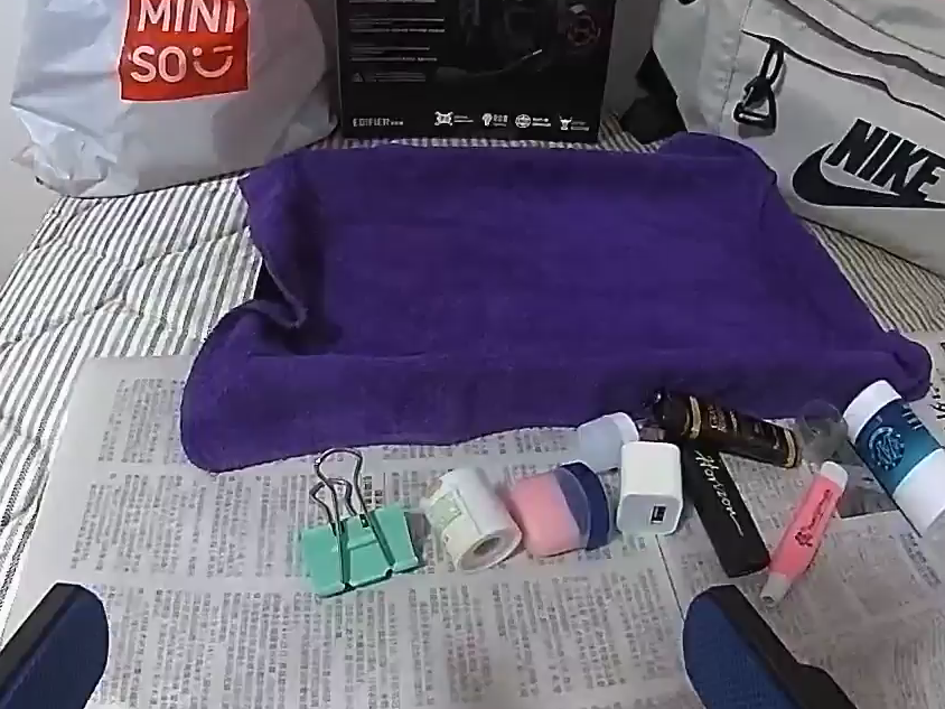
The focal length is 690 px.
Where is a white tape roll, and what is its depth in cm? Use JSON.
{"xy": [473, 532], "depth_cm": 24.5}
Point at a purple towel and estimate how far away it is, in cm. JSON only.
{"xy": [521, 278], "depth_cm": 38.3}
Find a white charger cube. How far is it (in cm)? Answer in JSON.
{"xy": [649, 491], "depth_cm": 25.5}
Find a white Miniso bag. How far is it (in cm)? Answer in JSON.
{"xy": [162, 9], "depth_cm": 36.9}
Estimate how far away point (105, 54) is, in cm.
38.8
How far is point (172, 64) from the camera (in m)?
0.388
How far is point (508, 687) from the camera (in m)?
0.223
